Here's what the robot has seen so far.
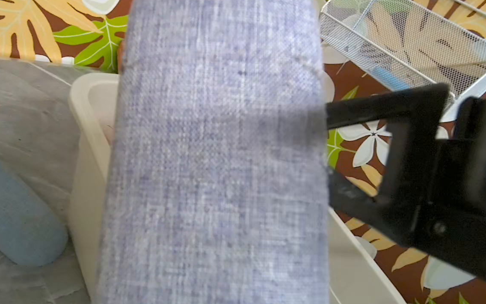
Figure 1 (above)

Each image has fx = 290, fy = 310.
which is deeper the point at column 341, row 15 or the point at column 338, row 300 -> the point at column 341, row 15
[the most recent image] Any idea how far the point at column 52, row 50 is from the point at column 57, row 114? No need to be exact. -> ~16cm
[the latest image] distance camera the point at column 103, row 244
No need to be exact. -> ~7cm
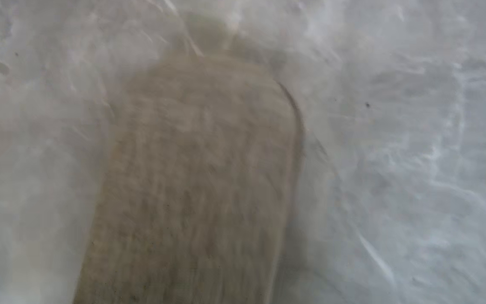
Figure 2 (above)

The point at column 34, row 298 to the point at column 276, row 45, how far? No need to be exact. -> ~14cm
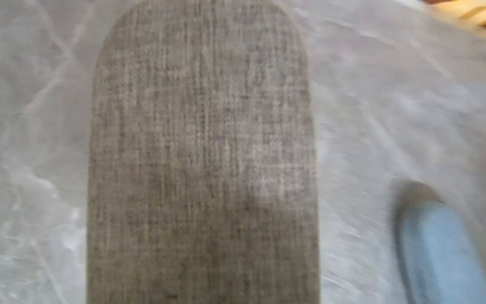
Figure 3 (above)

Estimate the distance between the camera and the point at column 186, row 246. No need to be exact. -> ~6cm
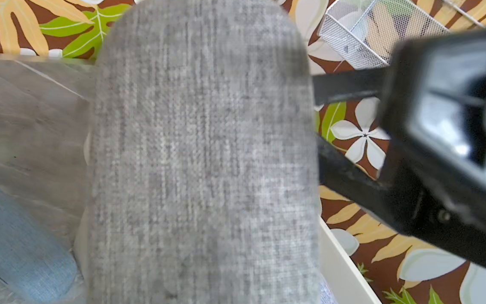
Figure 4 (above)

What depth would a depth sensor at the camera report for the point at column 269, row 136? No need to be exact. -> ~7cm
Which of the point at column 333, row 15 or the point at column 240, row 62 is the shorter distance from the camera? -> the point at column 240, row 62
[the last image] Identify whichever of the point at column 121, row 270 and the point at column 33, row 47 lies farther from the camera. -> the point at column 33, row 47
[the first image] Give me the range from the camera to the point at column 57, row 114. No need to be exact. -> ~41cm
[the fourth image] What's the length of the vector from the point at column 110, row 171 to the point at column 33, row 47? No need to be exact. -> ~54cm
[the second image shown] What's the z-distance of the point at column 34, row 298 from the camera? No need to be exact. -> ~11cm
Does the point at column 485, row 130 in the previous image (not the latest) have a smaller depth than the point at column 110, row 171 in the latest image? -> no
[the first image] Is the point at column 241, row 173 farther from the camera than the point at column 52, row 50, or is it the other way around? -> the point at column 52, row 50
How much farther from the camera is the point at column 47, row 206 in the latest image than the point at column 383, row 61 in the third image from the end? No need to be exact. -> 19cm
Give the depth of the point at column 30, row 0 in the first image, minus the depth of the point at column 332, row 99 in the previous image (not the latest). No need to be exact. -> 15cm
